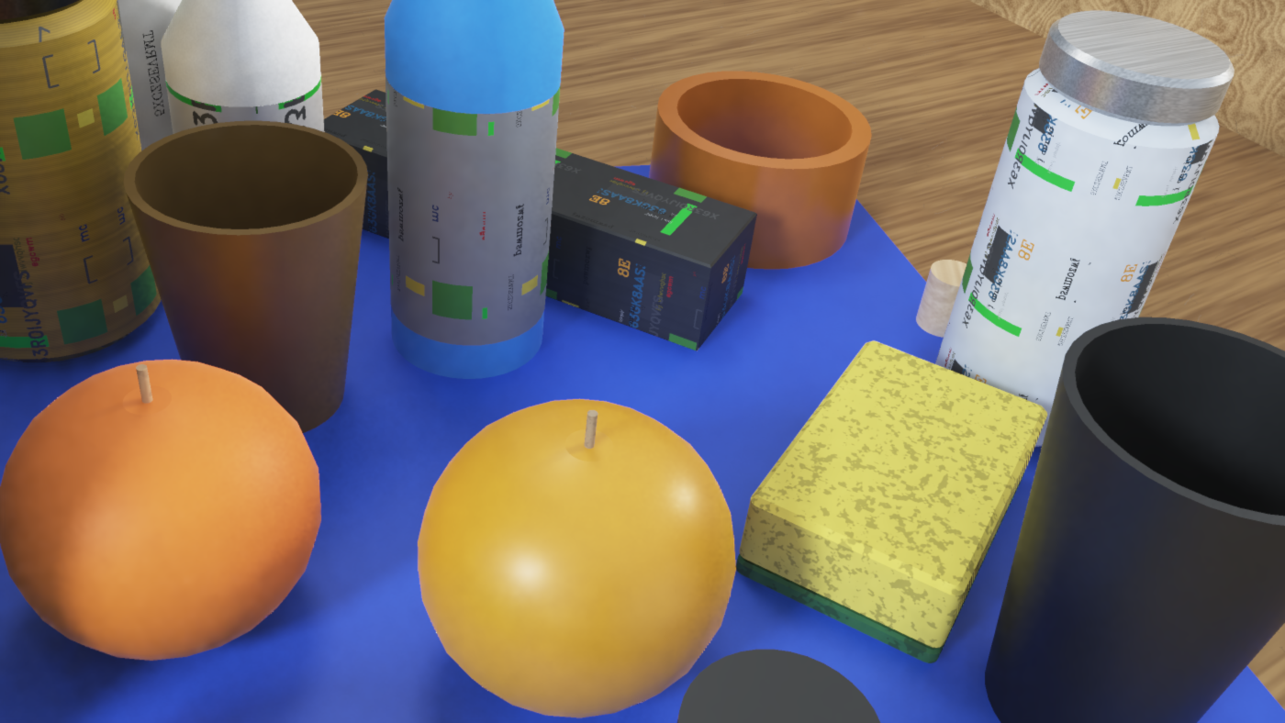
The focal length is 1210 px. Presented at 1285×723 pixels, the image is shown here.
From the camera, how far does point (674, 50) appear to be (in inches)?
27.18

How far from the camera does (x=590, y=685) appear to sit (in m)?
0.288

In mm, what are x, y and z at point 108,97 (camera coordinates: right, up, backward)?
(-167, 83, -380)

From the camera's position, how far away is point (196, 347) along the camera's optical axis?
0.373 m

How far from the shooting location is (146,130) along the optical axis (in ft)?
1.504

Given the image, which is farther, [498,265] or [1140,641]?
[498,265]

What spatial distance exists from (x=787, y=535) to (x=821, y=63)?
0.415 metres

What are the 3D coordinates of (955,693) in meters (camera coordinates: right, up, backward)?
(0.089, -0.094, -0.345)

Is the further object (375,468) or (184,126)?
(184,126)

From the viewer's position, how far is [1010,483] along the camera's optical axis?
37.2cm

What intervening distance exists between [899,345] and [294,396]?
0.233 m

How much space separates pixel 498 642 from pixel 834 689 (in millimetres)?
123

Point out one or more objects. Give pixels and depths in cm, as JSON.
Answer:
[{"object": "jar", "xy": [1084, 194], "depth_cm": 37.1}]

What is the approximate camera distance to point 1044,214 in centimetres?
38.2

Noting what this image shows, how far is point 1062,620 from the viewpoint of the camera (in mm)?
300

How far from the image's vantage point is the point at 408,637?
340 millimetres

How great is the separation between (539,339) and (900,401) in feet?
0.442

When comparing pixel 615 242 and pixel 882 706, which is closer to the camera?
pixel 882 706
